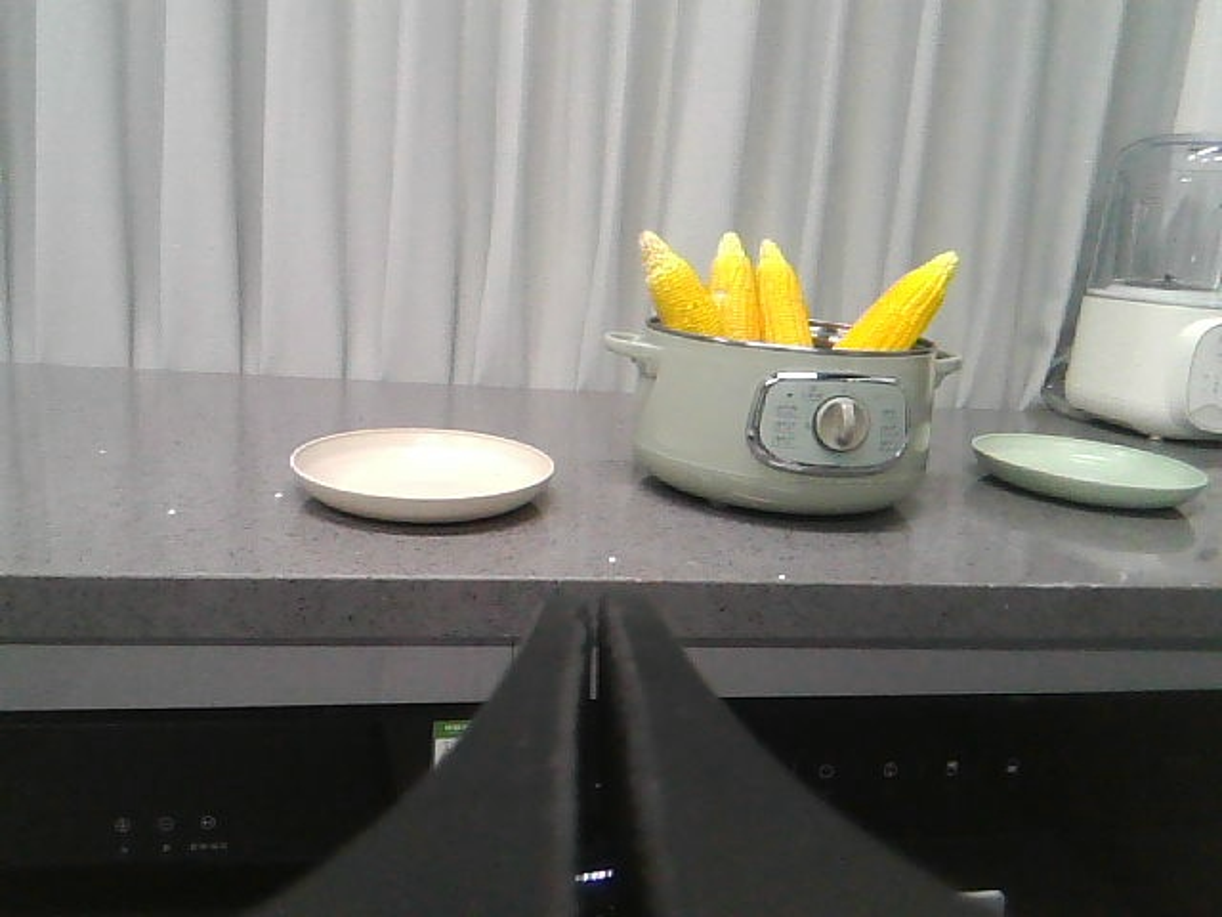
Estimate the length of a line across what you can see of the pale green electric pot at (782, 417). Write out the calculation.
Real size ≈ 22.1 cm
Opposite edges: (638, 414), (931, 421)
Size in pixels = √((931 - 638)² + (421 - 414)²) = 293 px
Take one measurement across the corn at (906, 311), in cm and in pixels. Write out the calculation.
Real size ≈ 4.3 cm
Opposite edges: (886, 291), (924, 329)
Size in pixels = √((924 - 886)² + (329 - 291)²) = 54 px
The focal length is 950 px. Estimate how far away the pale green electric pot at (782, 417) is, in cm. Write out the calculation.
Distance = focal length × real size / size in pixels = 950 × 22.1 / 293 = 71.7 cm
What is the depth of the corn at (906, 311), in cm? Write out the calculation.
Distance = focal length × real size / size in pixels = 950 × 4.3 / 54 = 75.6 cm
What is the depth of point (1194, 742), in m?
0.689
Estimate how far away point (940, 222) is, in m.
1.225
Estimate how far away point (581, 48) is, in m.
1.103
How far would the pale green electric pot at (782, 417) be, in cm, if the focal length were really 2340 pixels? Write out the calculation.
Distance = focal length × real size / size in pixels = 2340 × 22.1 / 293 = 176.5 cm
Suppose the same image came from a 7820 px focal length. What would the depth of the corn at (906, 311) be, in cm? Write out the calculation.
Distance = focal length × real size / size in pixels = 7820 × 4.3 / 54 = 622.7 cm
